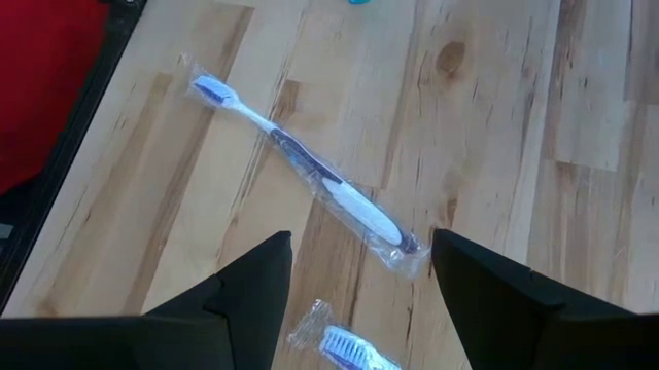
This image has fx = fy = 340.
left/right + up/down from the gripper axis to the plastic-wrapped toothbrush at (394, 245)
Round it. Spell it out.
Right one inch, down two inches.
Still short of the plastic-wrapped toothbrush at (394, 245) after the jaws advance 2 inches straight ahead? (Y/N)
Y.
